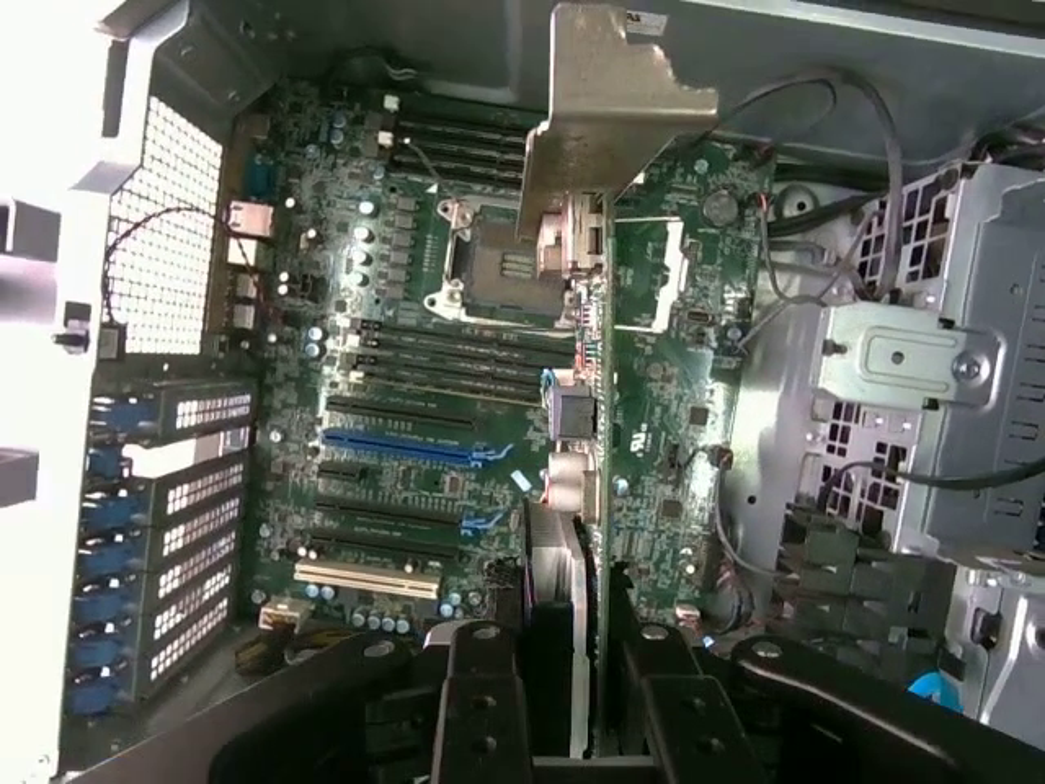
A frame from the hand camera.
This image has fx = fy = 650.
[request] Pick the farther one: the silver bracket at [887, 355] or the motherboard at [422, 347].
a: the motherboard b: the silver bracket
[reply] a
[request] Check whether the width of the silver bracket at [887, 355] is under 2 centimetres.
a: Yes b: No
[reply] b
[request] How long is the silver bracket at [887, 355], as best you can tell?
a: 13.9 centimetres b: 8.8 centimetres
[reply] b
